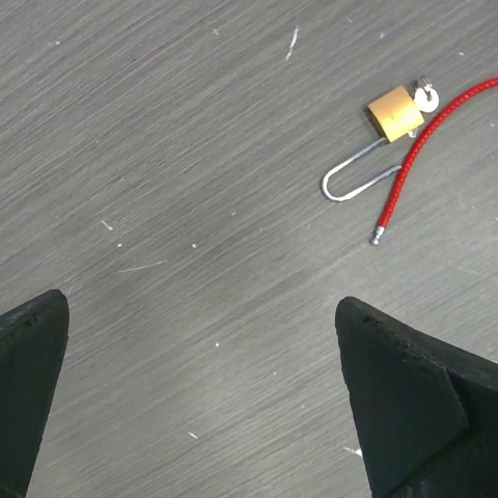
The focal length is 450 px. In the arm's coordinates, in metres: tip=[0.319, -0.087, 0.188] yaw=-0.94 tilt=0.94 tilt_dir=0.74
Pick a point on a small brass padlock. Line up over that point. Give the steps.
Small brass padlock: at (397, 109)
Where the gripper would land: (235, 290)
Error right in the image ≈ 0.109 m
Error up in the image ≈ 0.121 m
Image right, in the arm's axes = (cos(yaw), sin(yaw)) = (cos(-0.94), sin(-0.94)) = (0.590, -0.808)
Image up, in the arm's axes = (-sin(yaw), cos(yaw)) = (0.808, 0.590)
Move = error right * image right + error up * image up = 0.109 * (0.590, -0.808) + 0.121 * (0.808, 0.590) = (0.162, -0.017) m
New position = tip + move = (0.319, -0.087) + (0.162, -0.017) = (0.481, -0.104) m
Length of the move = sqrt(0.162^2 + (-0.017)^2) = 0.163 m
Already lined up (within 0.02 m)? 0.163 >= 0.02, so no
